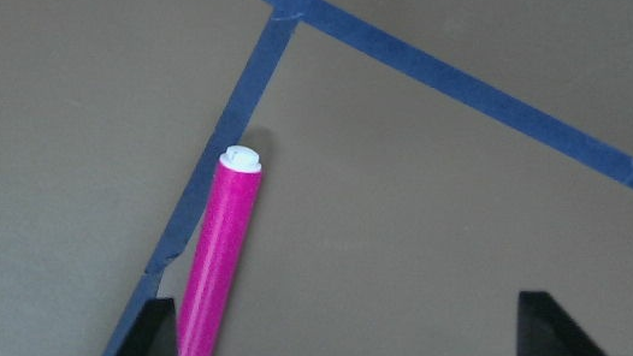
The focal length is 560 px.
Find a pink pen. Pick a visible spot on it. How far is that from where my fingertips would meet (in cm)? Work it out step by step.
Where the fingertips would meet: pixel (343, 310), depth ≈ 16.0 cm
Pink pen: pixel (240, 170), depth ≈ 19.3 cm
Ahead = object depth - fingertip depth = 19.3 - 16.0 = 3.3 cm
Right of the fingertips ≈ -3.3 cm
Down from the fingertips ≈ -3.7 cm
Straight-line distance = √(ahead² + right² + down²) = √(3.3² + (-3.3)² + (-3.7)²) = 6.0 cm
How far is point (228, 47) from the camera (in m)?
0.199
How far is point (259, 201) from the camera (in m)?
0.207
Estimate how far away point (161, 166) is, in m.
0.206
